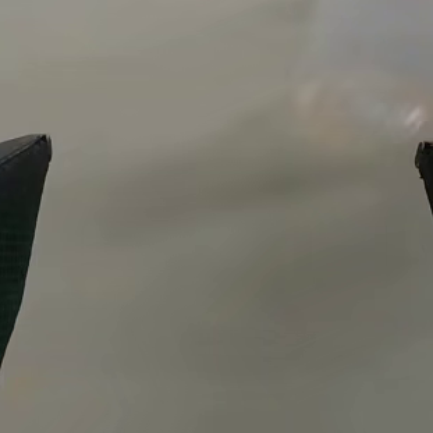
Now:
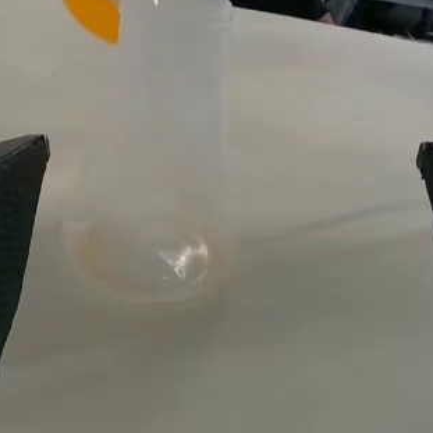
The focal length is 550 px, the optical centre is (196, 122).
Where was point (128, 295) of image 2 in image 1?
[347, 138]
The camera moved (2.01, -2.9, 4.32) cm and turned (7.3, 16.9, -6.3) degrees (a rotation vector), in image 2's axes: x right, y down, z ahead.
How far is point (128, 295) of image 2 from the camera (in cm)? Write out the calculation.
Match in image 1: (347, 138)
Lens distortion: small
Without the rotation = (347, 138) rotated by (-7.3, -16.9, 6.3) degrees = (176, 215)
Parallax in y = 215 - 295 = -80 px
Pixels from centre = 215 - 122 = 93 px
Depth = (focal length · move down - pixels from centre · move ahead) / parallax = (550 · (-2.9) - 93 · 4.32) / (-80) = (-1595 - 401.76) / (-80) = -1996.76 / (-80) = 25.0 cm
